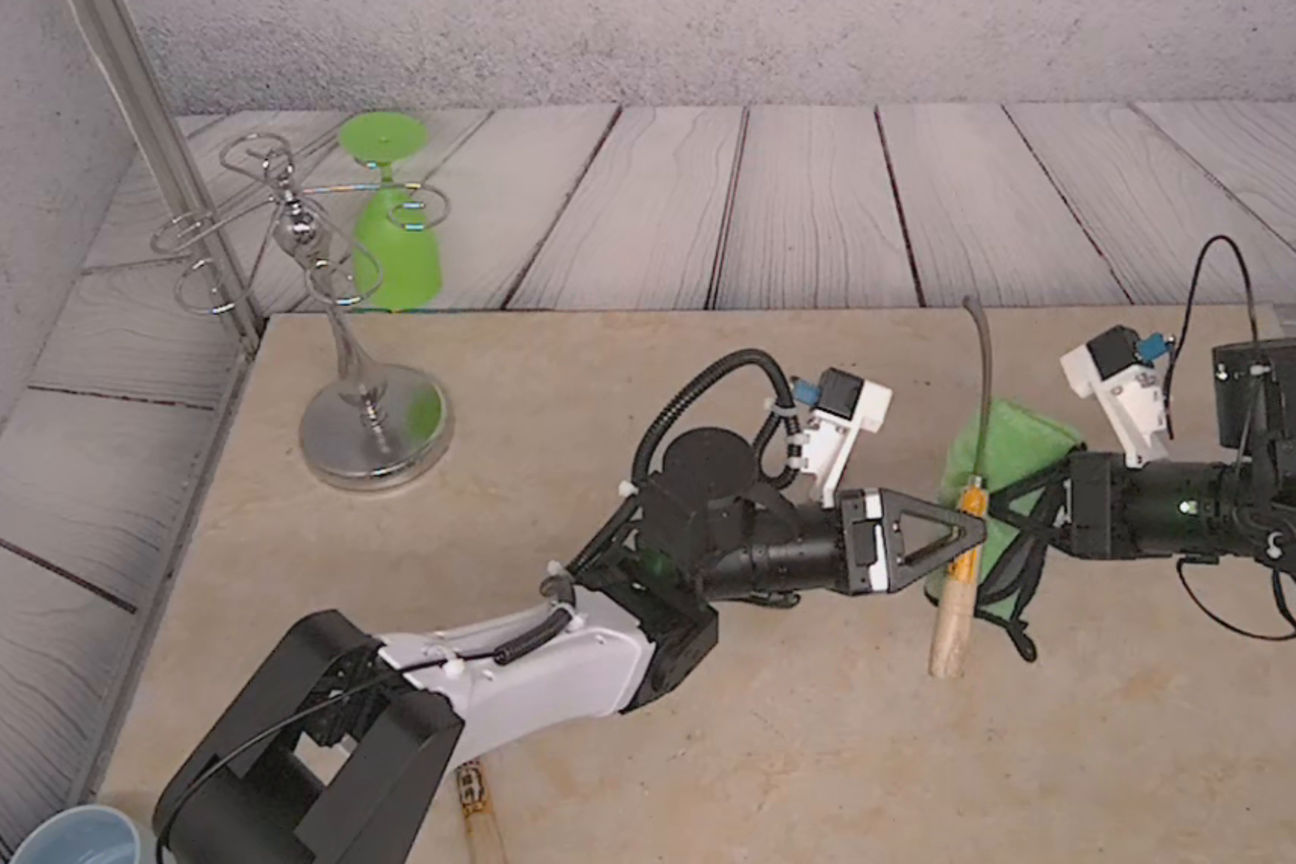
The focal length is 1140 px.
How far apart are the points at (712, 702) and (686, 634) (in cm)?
29.4
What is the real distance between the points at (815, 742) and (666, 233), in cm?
53.9
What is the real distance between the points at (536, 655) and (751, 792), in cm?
38.7
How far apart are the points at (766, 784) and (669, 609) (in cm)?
28.2
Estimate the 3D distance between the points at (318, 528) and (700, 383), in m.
0.581
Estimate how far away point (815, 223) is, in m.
1.188
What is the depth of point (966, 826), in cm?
88.3
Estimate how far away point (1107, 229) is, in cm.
119.6
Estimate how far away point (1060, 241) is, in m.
1.209
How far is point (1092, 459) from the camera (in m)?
0.693
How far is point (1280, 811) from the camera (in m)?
0.895
